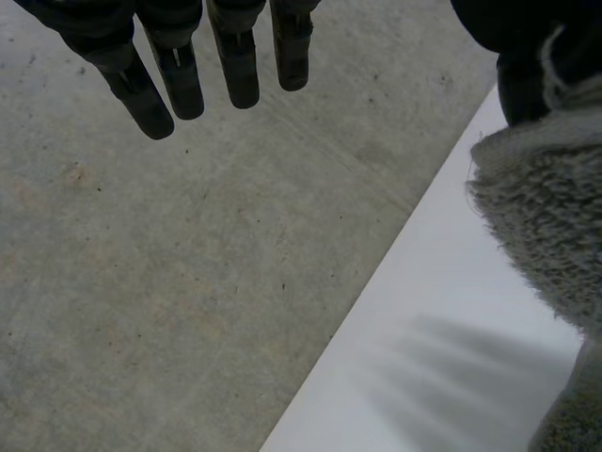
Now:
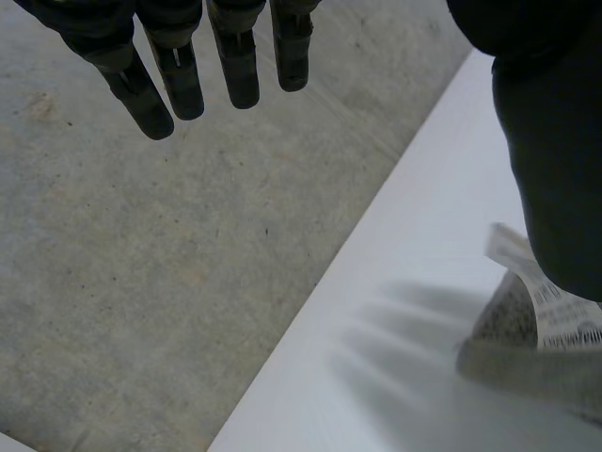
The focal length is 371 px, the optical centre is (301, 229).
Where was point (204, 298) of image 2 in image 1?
[224, 352]
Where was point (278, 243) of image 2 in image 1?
[295, 297]
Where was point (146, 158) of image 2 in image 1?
[169, 219]
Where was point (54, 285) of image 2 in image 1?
[83, 343]
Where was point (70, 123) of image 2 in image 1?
[99, 189]
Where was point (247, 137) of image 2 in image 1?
[265, 195]
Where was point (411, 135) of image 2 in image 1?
[425, 186]
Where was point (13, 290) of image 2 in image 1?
[47, 348]
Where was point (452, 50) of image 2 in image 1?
[465, 100]
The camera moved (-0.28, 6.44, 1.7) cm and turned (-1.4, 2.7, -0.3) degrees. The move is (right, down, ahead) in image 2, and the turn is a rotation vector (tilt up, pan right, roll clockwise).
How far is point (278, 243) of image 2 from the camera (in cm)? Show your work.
Match in image 1: (295, 297)
Lens distortion: small
With the camera's turn undone = (295, 297) rotated by (1.4, -2.7, 0.3) degrees = (277, 288)
Parallax in y = 288 − 243 = 45 px
Pixels from centre = 288 − 229 = 59 px
Depth = (focal length × move down − pixels from centre × move ahead) ÷ parallax = (371 × 6.44 − 59 × 1.7) ÷ 45 = (2389.24 − 100.3) ÷ 45 = 2288.94 ÷ 45 = 50.9 cm
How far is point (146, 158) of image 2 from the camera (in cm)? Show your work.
Match in image 1: (169, 219)
Lens distortion: small
With the camera's turn undone = (169, 219) rotated by (1.4, -2.7, 0.3) degrees = (149, 209)
Parallax in y = 209 − 158 = 51 px
Pixels from centre = 209 − 229 = -20 px
Depth = (focal length × move down − pixels from centre × move ahead) ÷ parallax = (371 × 6.44 − (-20) × 1.7) ÷ 51 = (2389.24 − (-34)) ÷ 51 = 2423.24 ÷ 51 = 47.5 cm
